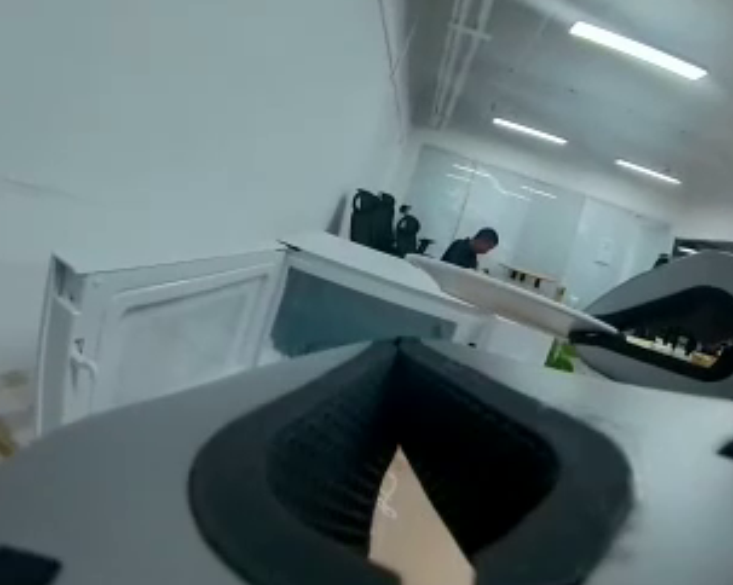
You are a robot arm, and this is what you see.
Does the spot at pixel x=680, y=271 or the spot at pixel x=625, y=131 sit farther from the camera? the spot at pixel x=625, y=131
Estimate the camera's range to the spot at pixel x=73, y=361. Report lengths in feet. 0.8 feet
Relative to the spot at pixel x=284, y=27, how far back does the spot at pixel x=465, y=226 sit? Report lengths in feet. 15.1 feet
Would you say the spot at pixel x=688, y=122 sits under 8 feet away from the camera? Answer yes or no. no
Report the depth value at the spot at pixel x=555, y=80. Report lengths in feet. 13.0 feet
